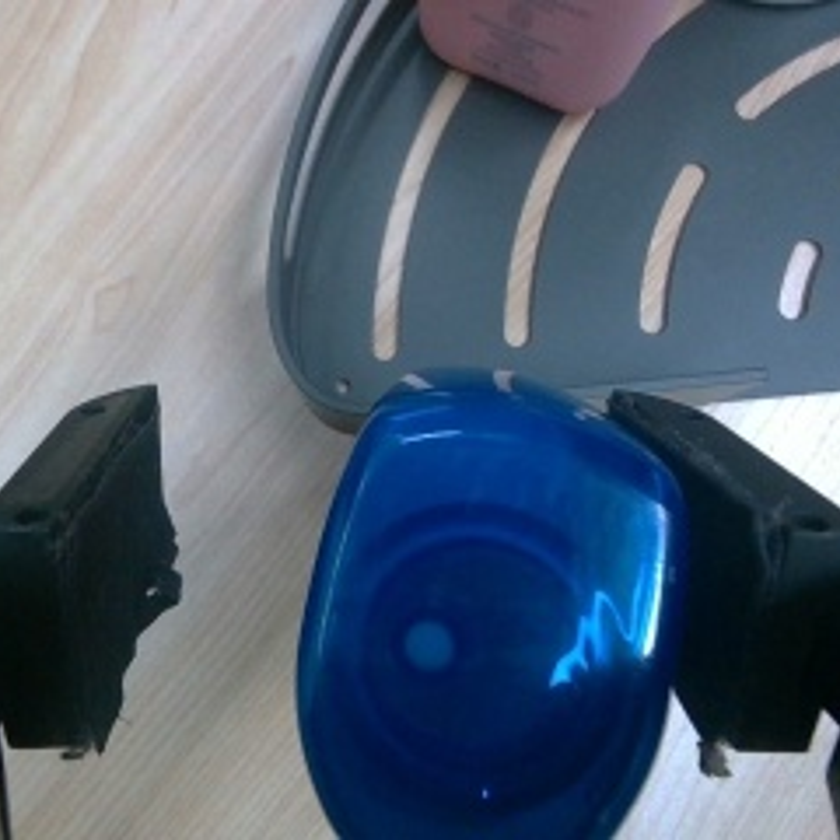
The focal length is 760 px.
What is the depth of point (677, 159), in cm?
23.6
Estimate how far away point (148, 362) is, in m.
0.245
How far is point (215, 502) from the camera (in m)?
0.237
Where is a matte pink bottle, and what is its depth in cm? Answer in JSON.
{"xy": [554, 47], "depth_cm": 20.9}
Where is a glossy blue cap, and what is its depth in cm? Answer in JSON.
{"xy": [530, 603], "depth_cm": 7.2}
